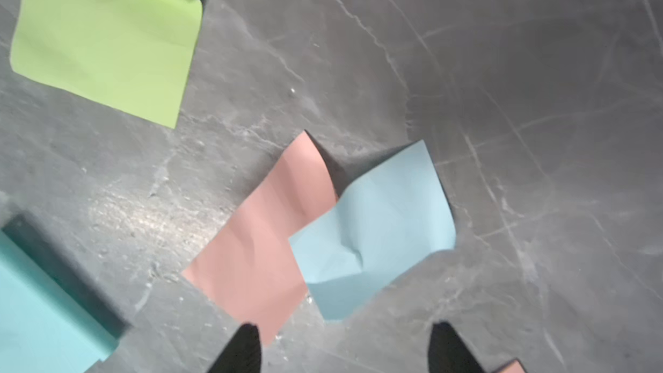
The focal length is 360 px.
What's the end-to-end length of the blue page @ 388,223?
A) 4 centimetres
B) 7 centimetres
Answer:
B)
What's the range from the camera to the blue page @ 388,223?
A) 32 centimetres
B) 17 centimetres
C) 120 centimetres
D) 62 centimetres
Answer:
B)
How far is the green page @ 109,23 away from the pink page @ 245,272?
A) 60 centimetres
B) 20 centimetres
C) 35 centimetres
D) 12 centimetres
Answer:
D)
